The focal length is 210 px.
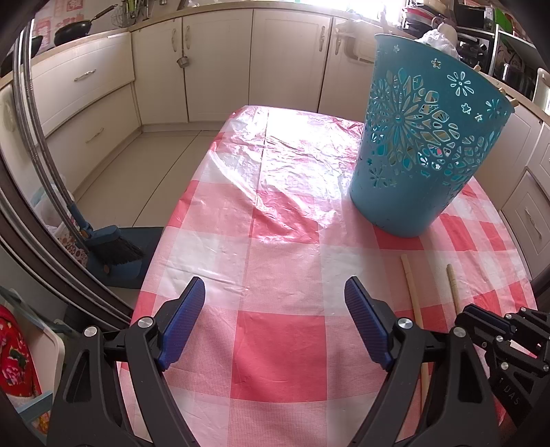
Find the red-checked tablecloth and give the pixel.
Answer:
(275, 361)

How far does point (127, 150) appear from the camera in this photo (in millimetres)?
1018

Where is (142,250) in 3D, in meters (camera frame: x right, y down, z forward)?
(-0.317, 0.065, 0.437)

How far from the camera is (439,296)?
0.433ft

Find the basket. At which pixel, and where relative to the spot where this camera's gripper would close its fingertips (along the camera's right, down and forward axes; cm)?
(423,165), offset (10.5, -7.5, -1.4)

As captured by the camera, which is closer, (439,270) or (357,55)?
(439,270)

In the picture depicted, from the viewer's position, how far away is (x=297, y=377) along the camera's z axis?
0.096 metres

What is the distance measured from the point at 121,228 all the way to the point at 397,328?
2.792 ft

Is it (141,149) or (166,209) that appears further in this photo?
(141,149)

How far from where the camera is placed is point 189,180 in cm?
85.8

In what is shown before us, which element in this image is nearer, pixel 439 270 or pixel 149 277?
pixel 149 277

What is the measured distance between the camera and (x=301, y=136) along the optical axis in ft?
0.904

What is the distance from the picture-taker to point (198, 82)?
2.956 ft

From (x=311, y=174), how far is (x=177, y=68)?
113.2 centimetres

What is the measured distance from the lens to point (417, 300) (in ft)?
0.424

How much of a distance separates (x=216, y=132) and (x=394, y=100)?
3.945 feet

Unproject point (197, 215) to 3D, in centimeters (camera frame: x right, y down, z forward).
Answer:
(-6.2, -0.6, 16.6)

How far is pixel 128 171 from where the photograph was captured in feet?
2.902

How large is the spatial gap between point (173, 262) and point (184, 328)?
0.064m
